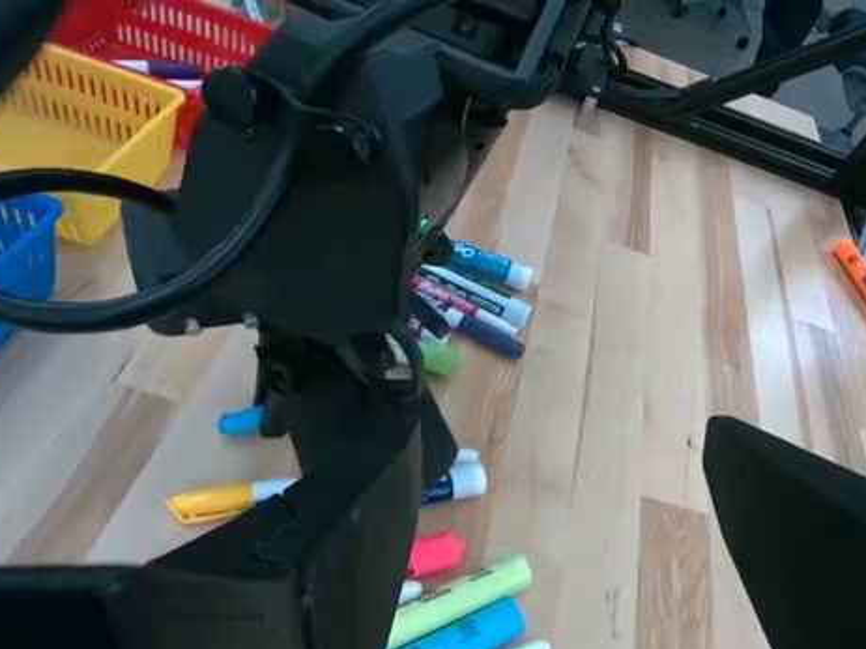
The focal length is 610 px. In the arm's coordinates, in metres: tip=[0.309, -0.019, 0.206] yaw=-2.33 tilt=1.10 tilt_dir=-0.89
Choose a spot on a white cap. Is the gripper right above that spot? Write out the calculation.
White cap: pixel (520, 272)
Where the gripper would land: below the picture
Offset right in the picture ≈ 0.040 m
Offset up in the picture ≈ 0.271 m
Picture right, in the arm's axes = (cos(yaw), sin(yaw)) = (cos(-2.33), sin(-2.33)) = (-0.688, -0.725)
Picture up, in the arm's axes = (-sin(yaw), cos(yaw)) = (0.725, -0.688)
Move = offset right × picture right + offset up × picture up = 0.040 × (-0.688, -0.725) + 0.271 × (0.725, -0.688) = (0.169, -0.215) m
Target = tip + move = (0.309, -0.019) + (0.169, -0.215) = (0.478, -0.234) m
Distance to move = √(0.169² + (-0.215)²) = 0.273 m
Lined up (within 0.02 m)? 0.273 ≥ 0.02, so no
